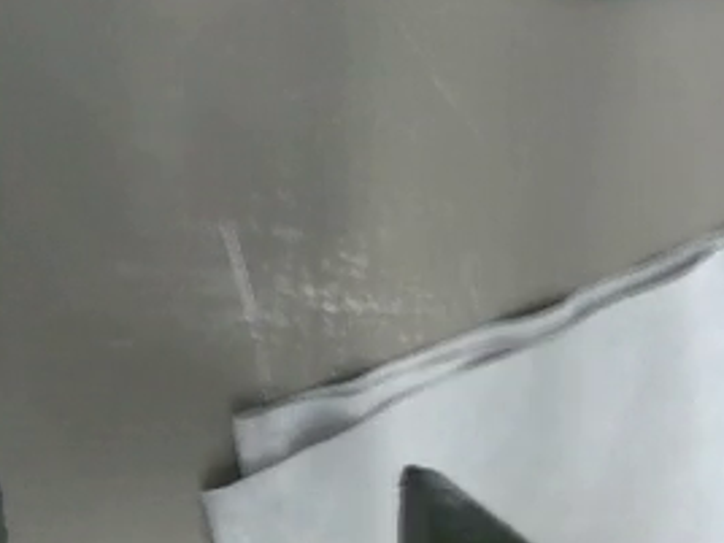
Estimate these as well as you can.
What's the distance from my viewpoint to point (90, 376)? I need it in centimetres.
=> 16.4cm
please estimate depth for point (522, 4)
I need it in centimetres.
=> 18.7cm
Can you estimate how far point (717, 382) is from point (166, 409)? I need it in centimetres.
=> 10.9cm
For this image, determine the depth of point (166, 409). I need it in centimetres.
=> 17.0cm
